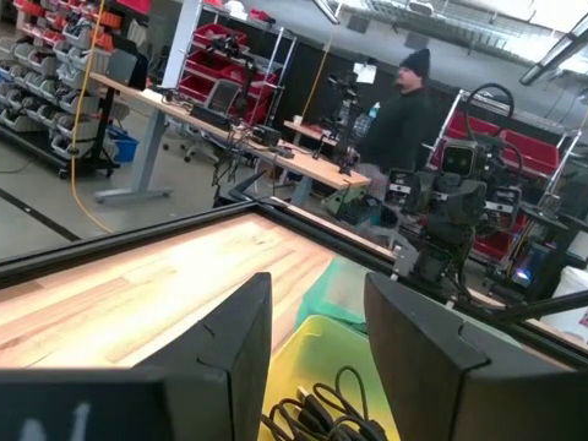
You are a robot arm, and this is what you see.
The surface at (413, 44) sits 4518 mm from the camera.
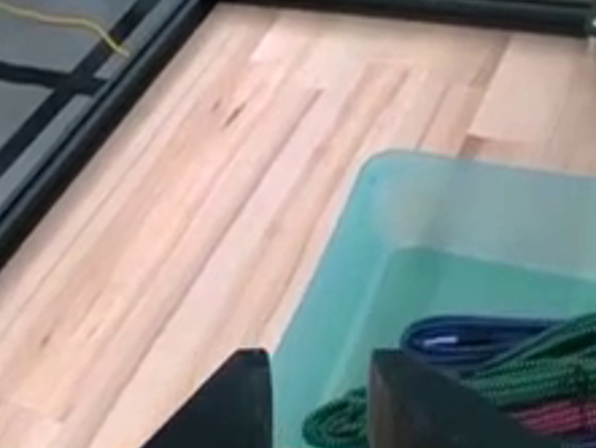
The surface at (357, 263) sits 483 mm from the camera.
